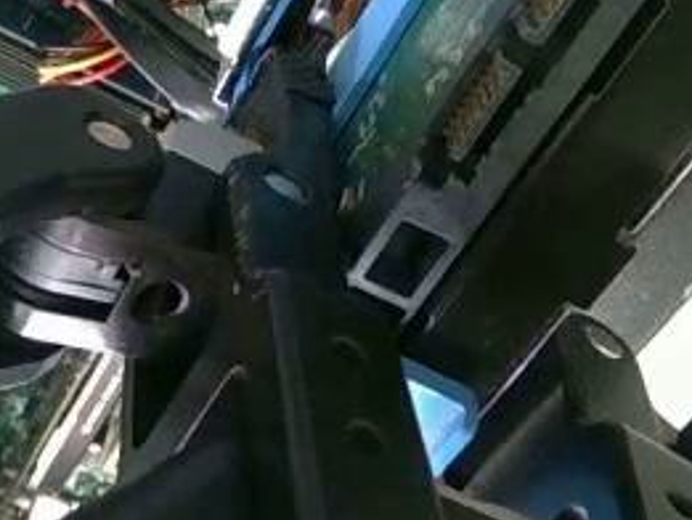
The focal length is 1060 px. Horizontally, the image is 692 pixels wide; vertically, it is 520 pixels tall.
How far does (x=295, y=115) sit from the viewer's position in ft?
0.478

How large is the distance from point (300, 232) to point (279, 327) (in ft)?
0.094

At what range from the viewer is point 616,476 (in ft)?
0.312

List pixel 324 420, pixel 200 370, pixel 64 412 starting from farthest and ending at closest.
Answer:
pixel 64 412 → pixel 200 370 → pixel 324 420

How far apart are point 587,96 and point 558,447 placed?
0.038 m

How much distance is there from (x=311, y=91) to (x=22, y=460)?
12.51 inches

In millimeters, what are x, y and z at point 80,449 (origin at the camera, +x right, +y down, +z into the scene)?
(-90, 64, 355)

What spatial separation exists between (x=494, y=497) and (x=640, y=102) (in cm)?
4.6

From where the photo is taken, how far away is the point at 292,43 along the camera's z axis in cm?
19.1

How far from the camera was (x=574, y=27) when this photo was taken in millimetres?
112

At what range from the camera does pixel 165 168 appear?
11.3cm

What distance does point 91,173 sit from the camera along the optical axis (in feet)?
0.337

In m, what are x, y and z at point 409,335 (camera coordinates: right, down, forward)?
(0.008, 0.009, 0.130)

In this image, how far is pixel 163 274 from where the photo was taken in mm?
109

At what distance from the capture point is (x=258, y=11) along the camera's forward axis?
207 millimetres

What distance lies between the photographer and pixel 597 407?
0.112 metres

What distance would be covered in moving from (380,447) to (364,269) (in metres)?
0.045

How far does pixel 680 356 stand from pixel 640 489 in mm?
372

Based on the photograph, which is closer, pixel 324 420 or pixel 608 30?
pixel 324 420

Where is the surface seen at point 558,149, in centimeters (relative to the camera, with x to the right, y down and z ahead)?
(2.4, -1.2, 11.8)

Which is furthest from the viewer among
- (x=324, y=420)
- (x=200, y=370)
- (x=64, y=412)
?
(x=64, y=412)
